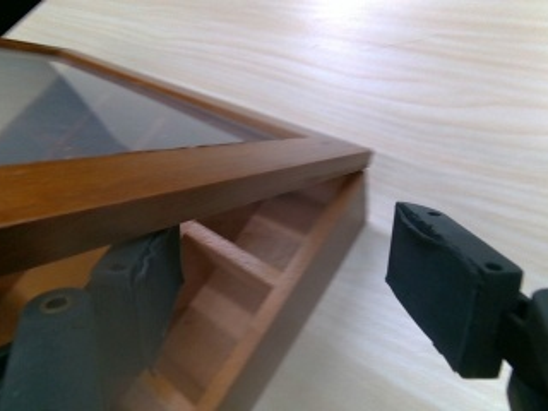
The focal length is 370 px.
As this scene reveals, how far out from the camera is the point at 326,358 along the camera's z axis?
191 mm

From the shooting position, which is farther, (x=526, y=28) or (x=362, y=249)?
(x=526, y=28)

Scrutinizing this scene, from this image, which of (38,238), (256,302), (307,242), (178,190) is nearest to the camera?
(38,238)

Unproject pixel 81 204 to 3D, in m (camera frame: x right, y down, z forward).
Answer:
(-0.035, 0.000, 0.065)

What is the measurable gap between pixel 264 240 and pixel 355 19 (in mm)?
213

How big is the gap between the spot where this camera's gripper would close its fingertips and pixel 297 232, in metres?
0.113

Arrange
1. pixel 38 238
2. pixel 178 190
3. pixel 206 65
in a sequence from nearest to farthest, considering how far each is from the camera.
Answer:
pixel 38 238 → pixel 178 190 → pixel 206 65

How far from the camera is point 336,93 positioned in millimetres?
279

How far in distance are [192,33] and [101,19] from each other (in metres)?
0.147

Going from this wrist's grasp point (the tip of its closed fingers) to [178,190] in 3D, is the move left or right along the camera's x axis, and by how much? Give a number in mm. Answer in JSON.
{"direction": "left", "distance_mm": 23}

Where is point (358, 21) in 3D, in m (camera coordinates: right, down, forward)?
(0.070, -0.154, 0.314)

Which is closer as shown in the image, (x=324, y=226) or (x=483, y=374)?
(x=483, y=374)

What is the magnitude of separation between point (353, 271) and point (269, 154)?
9.9cm

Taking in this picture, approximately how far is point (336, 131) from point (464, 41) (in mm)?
116

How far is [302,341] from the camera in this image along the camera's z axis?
0.198 metres

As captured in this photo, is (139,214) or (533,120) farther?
(533,120)

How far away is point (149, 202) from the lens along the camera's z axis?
75 mm

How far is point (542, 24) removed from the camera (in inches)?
10.47

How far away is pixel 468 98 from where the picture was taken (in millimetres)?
249

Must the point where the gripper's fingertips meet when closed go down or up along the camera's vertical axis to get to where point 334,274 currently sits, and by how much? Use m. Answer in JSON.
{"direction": "down", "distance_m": 0.032}

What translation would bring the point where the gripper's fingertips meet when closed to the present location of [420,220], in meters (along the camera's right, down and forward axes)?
(0.031, -0.003, -0.025)

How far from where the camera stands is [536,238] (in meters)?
0.197

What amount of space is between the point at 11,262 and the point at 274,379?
0.157 metres

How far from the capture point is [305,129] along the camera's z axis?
26.8cm

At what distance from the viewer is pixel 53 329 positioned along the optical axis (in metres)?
0.054

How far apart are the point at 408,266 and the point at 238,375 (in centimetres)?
9.2

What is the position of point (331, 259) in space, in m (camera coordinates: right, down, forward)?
(0.029, 0.027, 0.191)
